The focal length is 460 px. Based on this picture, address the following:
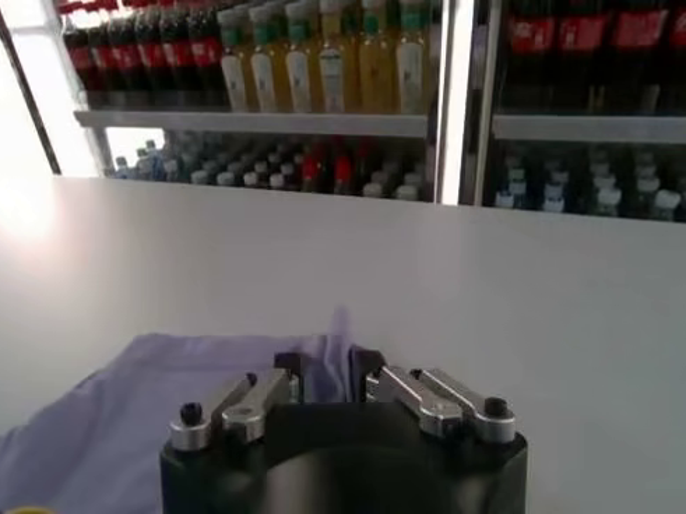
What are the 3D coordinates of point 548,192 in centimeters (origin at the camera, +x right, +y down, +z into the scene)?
(38.1, -12.1, 88.5)

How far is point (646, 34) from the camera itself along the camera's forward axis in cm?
68.9

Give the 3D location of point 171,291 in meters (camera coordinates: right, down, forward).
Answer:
(-0.111, 0.022, 0.293)

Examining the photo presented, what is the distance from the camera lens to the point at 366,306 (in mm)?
267

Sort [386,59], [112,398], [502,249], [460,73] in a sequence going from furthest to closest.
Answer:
[386,59]
[460,73]
[502,249]
[112,398]

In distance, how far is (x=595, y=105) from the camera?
76.3cm

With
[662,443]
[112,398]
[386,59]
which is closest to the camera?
[662,443]

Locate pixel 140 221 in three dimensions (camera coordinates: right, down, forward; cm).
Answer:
(-17.2, -3.0, 38.3)

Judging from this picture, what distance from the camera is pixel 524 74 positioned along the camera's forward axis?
29.97 inches

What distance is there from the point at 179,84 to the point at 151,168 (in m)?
0.29

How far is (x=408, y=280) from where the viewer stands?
0.29 m

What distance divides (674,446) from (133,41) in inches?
44.53

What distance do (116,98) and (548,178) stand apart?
986mm

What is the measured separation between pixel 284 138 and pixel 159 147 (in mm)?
421

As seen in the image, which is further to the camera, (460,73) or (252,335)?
(460,73)

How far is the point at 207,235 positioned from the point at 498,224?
0.21 meters

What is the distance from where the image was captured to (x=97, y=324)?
0.27m

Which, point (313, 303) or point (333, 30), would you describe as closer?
point (313, 303)

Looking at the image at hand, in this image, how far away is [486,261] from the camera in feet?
0.97

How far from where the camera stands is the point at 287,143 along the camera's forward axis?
1203mm

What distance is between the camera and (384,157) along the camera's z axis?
3.521 ft

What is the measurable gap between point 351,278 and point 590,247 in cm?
15.3

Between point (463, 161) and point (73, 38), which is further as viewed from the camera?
point (73, 38)
